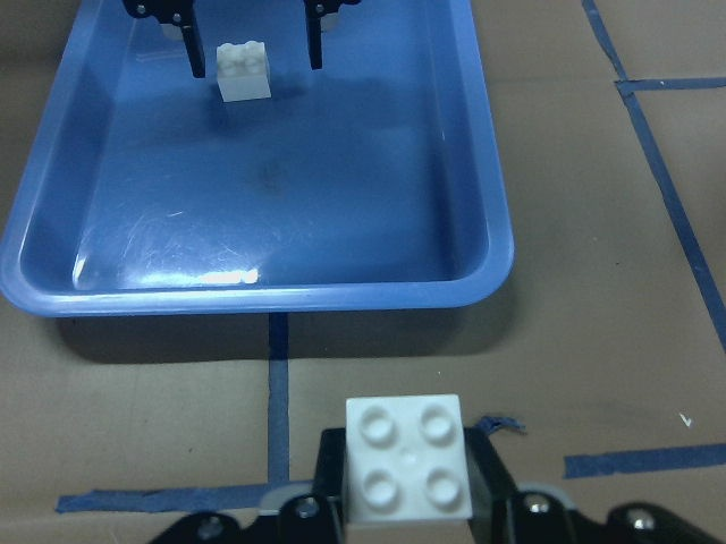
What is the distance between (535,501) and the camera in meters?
0.113

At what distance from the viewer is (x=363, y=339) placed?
0.280 meters

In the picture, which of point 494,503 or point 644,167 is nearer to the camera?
point 494,503

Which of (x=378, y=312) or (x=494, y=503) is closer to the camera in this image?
(x=494, y=503)

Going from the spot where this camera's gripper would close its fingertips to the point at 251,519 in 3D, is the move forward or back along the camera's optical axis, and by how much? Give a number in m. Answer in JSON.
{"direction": "back", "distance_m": 0.055}

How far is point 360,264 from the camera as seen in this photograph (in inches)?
11.81

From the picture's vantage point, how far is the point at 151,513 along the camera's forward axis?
241mm

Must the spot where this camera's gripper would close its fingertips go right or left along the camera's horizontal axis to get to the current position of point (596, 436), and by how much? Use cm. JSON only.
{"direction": "right", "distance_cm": 10.0}

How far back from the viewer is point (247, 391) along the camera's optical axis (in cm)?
26.7

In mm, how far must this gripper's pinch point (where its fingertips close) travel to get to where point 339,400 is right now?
109

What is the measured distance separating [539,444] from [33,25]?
1.502 feet

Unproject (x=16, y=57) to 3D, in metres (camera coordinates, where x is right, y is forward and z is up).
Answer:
(-0.259, 0.381, 0.155)

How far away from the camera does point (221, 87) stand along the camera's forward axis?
348mm

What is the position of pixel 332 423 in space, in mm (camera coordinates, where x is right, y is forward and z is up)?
(-18, 260, -77)

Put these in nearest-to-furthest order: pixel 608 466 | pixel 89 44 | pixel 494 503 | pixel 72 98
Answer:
pixel 494 503, pixel 608 466, pixel 72 98, pixel 89 44

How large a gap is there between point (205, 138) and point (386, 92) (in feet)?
0.413

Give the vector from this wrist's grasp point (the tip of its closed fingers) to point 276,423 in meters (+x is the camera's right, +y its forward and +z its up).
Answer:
(-0.057, 0.100, -0.017)

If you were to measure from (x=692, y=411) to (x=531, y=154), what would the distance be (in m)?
0.175

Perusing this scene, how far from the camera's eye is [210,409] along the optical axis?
0.263 metres

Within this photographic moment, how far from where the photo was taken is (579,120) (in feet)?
1.159

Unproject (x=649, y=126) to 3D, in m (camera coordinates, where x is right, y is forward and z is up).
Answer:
(0.187, 0.350, 0.095)

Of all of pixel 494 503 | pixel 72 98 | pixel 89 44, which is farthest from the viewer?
pixel 89 44

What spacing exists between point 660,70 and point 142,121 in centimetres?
36.4

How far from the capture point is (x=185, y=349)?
277 mm

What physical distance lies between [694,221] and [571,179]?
0.076m

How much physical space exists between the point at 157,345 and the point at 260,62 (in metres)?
0.194
